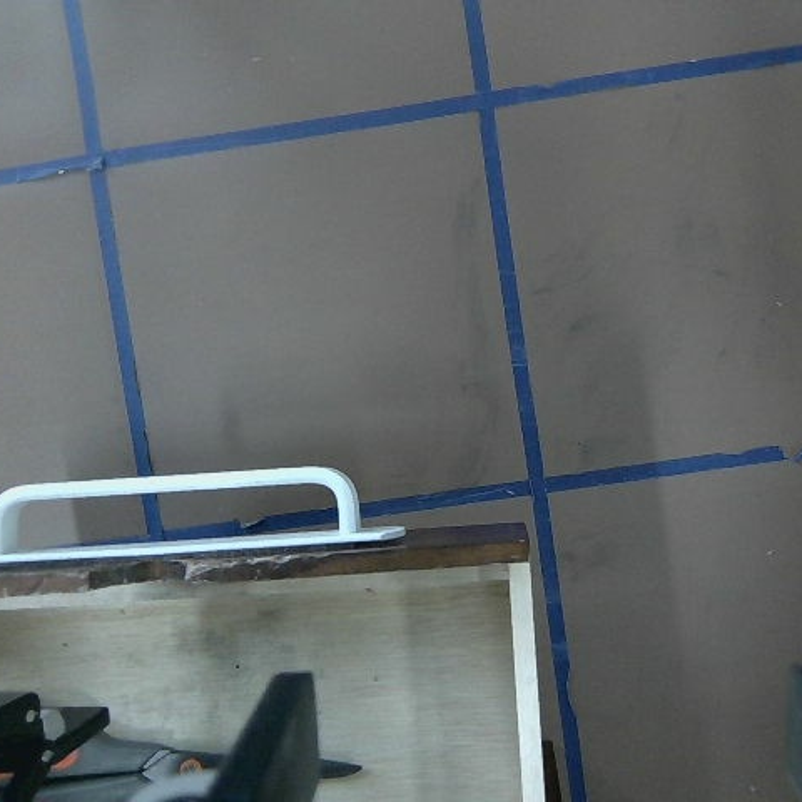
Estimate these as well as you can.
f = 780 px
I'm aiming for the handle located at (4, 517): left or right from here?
left
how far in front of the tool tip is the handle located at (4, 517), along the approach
around 18.5cm
